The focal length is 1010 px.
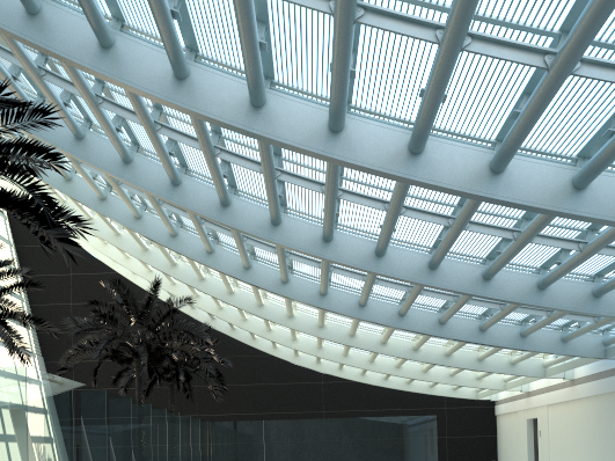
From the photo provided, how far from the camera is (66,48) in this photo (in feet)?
40.6

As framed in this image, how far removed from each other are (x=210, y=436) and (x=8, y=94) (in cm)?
3004

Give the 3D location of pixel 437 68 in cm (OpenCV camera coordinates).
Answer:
(117, -142, 965)

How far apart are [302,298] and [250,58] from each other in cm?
1363

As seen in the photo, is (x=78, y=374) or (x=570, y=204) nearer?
(x=570, y=204)

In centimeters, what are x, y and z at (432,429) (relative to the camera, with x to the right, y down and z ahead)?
(510, 797, 4044)

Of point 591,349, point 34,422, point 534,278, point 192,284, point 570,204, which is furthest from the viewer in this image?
point 192,284

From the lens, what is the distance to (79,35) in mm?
12410

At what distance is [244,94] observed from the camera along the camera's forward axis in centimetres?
1225

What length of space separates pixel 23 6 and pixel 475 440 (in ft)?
108

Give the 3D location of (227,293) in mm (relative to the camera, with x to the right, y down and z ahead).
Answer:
(-2373, 1863, 30178)

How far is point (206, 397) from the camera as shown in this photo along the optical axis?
4206 centimetres

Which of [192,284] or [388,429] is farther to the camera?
[388,429]

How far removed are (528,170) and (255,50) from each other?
3538 mm

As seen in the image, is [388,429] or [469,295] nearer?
[469,295]

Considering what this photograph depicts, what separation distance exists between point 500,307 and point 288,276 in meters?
5.43

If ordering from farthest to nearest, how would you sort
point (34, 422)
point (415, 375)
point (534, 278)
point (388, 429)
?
point (388, 429)
point (415, 375)
point (534, 278)
point (34, 422)

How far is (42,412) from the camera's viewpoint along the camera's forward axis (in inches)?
594

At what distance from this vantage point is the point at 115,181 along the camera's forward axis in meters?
21.3

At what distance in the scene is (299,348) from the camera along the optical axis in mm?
35885

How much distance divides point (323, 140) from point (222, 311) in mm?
24595

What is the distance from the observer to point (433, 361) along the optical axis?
29.7m

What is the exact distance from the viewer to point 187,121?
1546 centimetres
